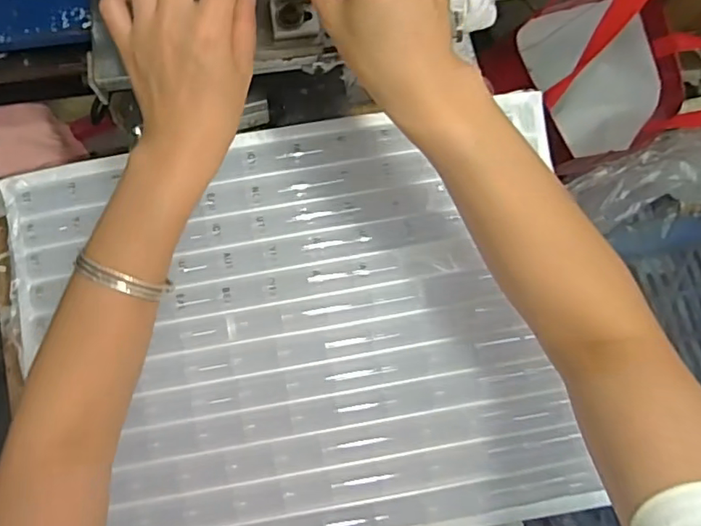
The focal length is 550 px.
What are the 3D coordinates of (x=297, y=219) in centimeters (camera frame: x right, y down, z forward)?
(-4.7, -3.7, 46.0)

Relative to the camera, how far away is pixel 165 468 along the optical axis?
1.366 ft

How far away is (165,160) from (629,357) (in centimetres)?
26.7

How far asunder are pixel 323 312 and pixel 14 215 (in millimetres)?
266

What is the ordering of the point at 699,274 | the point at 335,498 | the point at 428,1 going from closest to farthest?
the point at 428,1 → the point at 335,498 → the point at 699,274

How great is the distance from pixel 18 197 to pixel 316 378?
0.928 feet

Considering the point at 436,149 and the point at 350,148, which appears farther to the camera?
the point at 350,148

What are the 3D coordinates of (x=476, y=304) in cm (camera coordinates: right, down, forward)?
(9.6, 3.2, 45.9)

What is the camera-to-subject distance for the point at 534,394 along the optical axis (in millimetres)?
444

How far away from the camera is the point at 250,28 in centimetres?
32.0

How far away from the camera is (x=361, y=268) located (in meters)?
0.450

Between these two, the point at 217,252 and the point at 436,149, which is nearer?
the point at 436,149

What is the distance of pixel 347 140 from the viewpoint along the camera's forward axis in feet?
1.542

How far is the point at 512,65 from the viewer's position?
2.099ft

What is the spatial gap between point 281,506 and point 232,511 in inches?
1.49

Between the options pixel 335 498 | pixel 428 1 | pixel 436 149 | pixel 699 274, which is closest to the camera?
pixel 428 1

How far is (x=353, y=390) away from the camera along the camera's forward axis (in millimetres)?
447

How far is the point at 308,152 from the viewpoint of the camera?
0.461 metres

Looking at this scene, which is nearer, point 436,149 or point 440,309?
point 436,149

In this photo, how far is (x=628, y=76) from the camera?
79.3 centimetres

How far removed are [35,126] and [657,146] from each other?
72.0 centimetres

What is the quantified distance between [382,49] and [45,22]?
27.1cm

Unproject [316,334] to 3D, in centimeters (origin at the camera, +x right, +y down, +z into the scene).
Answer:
(-3.0, 5.7, 44.5)
